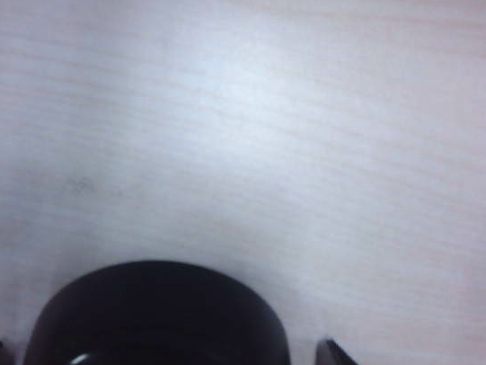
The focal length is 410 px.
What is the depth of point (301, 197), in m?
0.10
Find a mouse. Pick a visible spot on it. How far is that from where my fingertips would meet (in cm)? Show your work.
Where the fingertips would meet: at (165, 348), depth ≈ 9.6 cm
Mouse: at (152, 335), depth ≈ 7.3 cm
Ahead = object depth − fingertip depth = 7.3 − 9.6 = -2.3 cm
Right of the fingertips ≈ 0.0 cm
Down from the fingertips ≈ -1.1 cm
Distance = √(ahead² + right² + down²) = √((-2.3)² + 0.0² + (-1.1)²) = 2.5 cm
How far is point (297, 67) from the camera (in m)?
0.10
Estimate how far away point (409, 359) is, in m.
0.10
